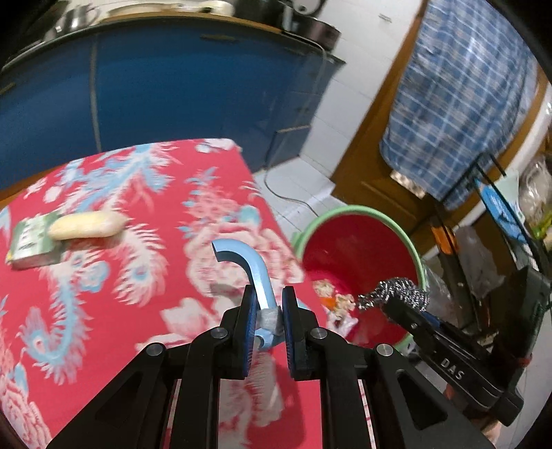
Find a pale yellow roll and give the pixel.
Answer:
(86, 224)

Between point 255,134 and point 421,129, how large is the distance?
907mm

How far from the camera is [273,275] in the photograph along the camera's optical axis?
0.22m

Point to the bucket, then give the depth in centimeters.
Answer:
(359,256), 43.6 centimeters

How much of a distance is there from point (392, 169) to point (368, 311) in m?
1.03

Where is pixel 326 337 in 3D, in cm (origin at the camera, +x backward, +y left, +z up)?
(-7.5, -2.1, -3.9)

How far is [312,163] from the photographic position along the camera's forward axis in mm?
1454

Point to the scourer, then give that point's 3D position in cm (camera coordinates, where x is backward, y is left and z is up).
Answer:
[396,293], at (-17.0, -11.7, -5.4)

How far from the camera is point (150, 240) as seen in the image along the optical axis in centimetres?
20.0

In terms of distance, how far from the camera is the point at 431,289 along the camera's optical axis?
0.47m

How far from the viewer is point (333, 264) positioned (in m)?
0.49

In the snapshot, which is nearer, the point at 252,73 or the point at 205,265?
the point at 205,265

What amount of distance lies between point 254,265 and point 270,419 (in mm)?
138

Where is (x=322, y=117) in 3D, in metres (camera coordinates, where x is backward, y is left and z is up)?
(-1.217, -0.331, 0.778)

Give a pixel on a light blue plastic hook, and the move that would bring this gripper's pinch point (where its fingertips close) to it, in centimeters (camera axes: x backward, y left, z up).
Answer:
[246,266], offset (0.6, 1.4, 1.7)

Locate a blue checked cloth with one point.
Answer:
(458, 93)

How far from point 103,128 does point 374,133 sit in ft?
4.27

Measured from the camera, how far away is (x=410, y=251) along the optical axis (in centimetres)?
32.9

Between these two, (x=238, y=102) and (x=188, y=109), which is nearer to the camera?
(x=188, y=109)

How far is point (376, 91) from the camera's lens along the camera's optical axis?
0.91 m

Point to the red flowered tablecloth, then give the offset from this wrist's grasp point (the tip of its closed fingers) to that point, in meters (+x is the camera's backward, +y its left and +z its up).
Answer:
(120, 276), offset (-0.037, 0.146, -0.004)

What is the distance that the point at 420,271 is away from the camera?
12.13 inches

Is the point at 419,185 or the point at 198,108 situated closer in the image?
the point at 198,108
